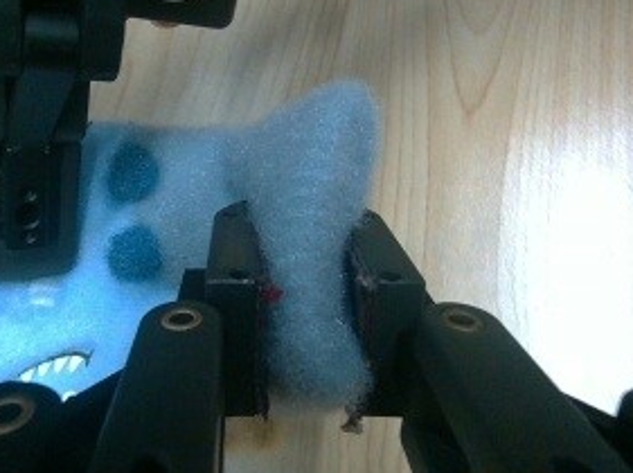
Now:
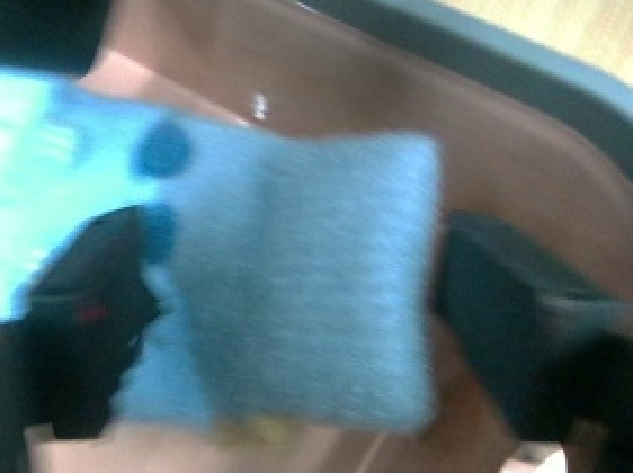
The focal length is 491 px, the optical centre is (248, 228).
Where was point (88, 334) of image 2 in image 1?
on the gripper
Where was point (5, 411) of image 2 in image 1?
on the gripper
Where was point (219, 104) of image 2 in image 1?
out of view
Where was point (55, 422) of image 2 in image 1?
on the gripper
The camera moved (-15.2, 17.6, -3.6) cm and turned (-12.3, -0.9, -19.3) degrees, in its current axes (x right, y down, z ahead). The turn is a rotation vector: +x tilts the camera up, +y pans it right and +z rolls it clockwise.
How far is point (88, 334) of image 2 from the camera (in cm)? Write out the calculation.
Same point in image 1: it moves with the camera, so can't triangulate
Estimated depth ≈ 6.7 cm
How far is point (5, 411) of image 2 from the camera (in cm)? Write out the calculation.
Same point in image 1: it moves with the camera, so can't triangulate
Estimated depth ≈ 5.1 cm
